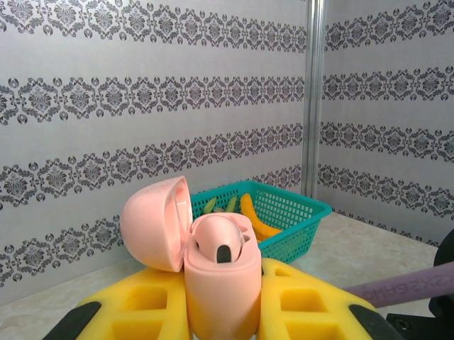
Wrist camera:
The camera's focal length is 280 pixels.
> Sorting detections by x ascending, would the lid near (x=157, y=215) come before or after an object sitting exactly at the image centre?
Before.
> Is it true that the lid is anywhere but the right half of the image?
Yes.
